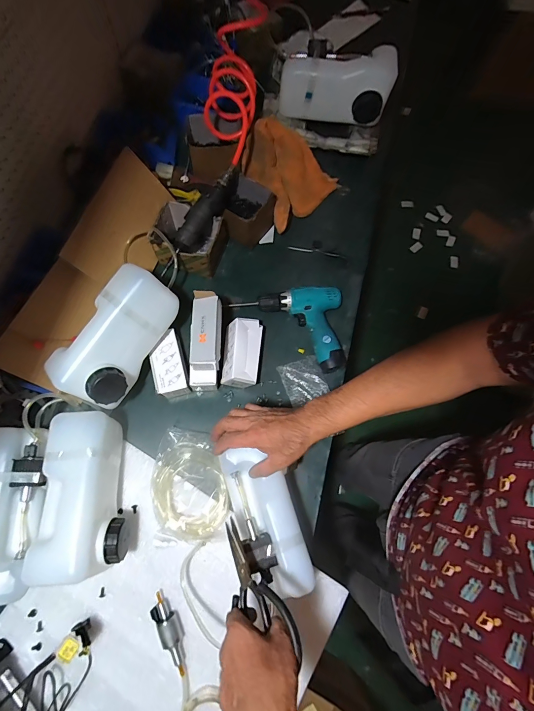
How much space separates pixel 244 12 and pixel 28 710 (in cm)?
158.3

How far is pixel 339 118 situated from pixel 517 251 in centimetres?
111.7

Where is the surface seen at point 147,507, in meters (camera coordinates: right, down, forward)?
(-0.228, 0.290, 0.608)

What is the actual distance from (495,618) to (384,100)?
37.11 inches

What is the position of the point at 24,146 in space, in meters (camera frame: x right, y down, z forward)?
(-0.479, -0.412, 0.630)

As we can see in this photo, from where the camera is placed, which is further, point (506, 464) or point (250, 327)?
point (250, 327)

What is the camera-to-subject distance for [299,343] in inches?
28.85

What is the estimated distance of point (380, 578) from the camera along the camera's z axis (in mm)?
472

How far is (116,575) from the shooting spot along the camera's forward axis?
0.571 meters

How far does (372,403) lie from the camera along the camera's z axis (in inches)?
16.86

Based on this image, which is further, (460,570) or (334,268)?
(334,268)

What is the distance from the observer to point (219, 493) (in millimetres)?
628

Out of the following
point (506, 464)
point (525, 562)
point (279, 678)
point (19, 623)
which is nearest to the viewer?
point (525, 562)

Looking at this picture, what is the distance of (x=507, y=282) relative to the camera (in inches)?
59.26

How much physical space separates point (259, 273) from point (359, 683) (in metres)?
1.305

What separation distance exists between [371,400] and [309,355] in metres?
0.307

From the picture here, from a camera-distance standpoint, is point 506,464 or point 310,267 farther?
point 310,267

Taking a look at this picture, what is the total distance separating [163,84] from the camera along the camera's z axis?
2.900ft

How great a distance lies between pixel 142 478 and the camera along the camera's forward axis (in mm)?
629

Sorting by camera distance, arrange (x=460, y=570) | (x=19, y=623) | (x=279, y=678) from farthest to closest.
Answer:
(x=19, y=623) → (x=279, y=678) → (x=460, y=570)

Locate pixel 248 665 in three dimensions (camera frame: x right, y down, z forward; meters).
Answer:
(-0.020, 0.332, 0.343)

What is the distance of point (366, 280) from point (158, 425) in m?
1.287

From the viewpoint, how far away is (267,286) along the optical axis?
2.590 ft
